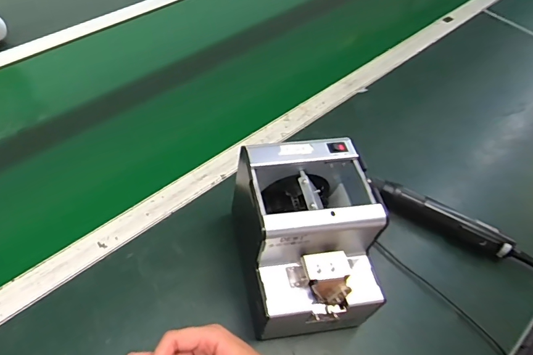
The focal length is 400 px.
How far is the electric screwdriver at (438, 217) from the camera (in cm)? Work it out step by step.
Edge pixels: (372, 184), (513, 249)
Real span across the line of sight: about 21.1 cm
Apparent span = sqrt((513 - 372)^2 + (249 - 184)^2) = 155 px
Distance from the camera = focal length * real span / apparent span = 400 * 21.1 / 155 = 54.5 cm
